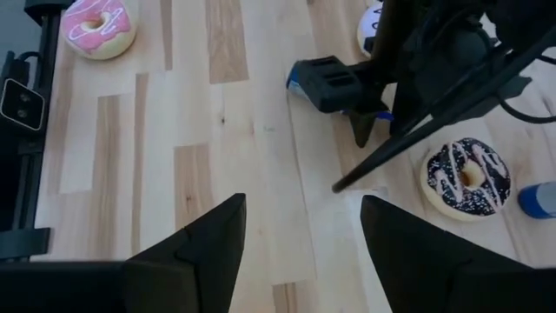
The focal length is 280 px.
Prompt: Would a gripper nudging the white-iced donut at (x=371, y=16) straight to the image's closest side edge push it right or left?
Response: right

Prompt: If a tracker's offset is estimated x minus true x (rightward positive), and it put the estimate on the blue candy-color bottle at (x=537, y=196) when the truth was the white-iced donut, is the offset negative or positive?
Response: positive

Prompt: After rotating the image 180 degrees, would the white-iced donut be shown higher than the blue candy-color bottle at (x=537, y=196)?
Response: no

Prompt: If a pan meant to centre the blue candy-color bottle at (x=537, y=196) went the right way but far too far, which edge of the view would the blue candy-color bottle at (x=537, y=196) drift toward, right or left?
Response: left

